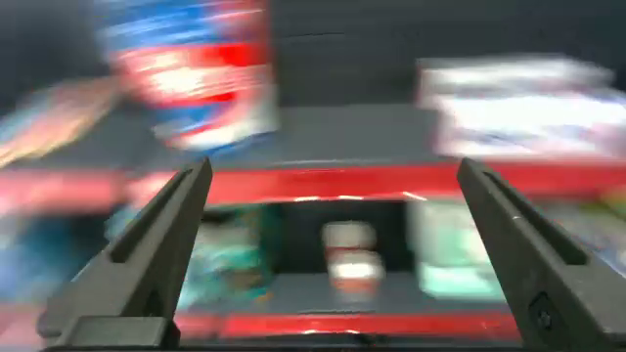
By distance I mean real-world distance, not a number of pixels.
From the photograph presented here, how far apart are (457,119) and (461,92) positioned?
10.0cm

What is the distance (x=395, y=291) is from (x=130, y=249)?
2.311ft

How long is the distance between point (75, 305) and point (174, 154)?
38.0cm

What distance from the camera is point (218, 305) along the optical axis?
2.368ft

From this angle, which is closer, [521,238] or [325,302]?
[521,238]

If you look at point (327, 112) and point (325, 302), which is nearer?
point (327, 112)

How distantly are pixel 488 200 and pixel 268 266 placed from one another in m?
0.67

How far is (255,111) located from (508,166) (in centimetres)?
30.5

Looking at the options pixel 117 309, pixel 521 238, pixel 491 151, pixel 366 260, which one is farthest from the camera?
pixel 366 260

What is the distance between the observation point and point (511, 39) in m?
0.56

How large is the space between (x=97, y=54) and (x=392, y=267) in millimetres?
775

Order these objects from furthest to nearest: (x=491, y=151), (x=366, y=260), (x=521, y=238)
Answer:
(x=366, y=260)
(x=491, y=151)
(x=521, y=238)

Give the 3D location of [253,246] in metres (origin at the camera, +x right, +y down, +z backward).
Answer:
(-0.114, 0.129, -0.636)

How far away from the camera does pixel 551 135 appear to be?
0.35 meters

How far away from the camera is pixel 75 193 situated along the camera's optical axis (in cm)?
40.7

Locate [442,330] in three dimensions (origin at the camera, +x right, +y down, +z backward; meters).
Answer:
(0.273, 0.307, -0.659)

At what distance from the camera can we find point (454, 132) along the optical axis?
1.172 ft

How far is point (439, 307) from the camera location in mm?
673

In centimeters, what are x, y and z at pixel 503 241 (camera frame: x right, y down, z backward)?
(6.2, 1.9, -10.2)

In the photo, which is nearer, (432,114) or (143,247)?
(143,247)

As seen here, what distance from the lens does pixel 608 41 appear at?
539 millimetres

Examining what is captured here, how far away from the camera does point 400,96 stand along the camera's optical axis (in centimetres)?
49.5

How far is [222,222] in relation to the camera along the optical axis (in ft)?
2.09
